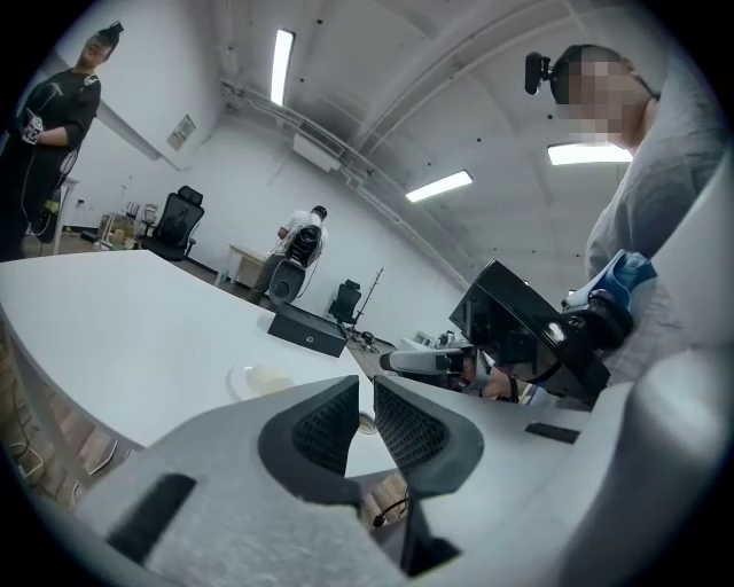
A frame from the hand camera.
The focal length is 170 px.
Seen from the camera, the point at column 236, row 162 lies at a depth of 2.30 meters.
The distance of the point at column 392, row 149 from the point at column 236, row 162 is about 2.90 meters.
The point at column 263, row 216 appears at a camera distance of 2.78 meters.
The direct distance between the point at column 474, row 229 and the point at column 469, row 237 works out to 0.45 meters.
The depth of the point at column 469, row 237 exceeds that of the point at column 451, row 210 by 0.61 meters.
Measured from the camera, the point at column 474, row 229 is 3.69 meters away.
